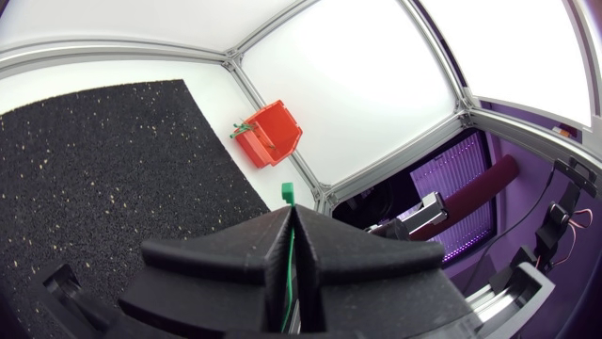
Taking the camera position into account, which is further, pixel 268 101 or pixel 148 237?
pixel 268 101

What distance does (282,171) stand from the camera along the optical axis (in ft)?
2.480

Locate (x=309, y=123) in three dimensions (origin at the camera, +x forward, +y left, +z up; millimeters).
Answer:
(850, -71, 121)

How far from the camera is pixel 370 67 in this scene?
0.733 metres

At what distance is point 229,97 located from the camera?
69.8cm

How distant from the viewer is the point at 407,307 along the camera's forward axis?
27mm

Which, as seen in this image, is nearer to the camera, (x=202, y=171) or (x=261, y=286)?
(x=261, y=286)

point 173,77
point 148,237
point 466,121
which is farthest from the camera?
point 466,121

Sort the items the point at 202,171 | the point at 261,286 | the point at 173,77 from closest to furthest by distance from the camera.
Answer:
the point at 261,286
the point at 202,171
the point at 173,77

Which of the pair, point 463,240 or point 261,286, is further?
point 463,240

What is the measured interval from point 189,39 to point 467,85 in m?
1.005

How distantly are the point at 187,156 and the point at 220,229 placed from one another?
15.4cm

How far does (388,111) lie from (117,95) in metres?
0.854

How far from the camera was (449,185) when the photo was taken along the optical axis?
238.9cm

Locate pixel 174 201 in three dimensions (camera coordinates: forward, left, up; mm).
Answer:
(307, 194, -79)

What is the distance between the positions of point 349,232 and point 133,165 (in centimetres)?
33.6

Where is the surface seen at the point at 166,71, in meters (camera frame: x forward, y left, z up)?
(0.460, 0.329, 0.217)

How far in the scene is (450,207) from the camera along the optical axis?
1.950 meters

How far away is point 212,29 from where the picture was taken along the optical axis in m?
0.557

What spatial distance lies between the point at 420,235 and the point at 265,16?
2.582 metres

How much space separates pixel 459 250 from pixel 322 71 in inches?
154.46

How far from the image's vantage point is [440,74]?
0.672 meters

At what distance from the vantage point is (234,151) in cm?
56.2
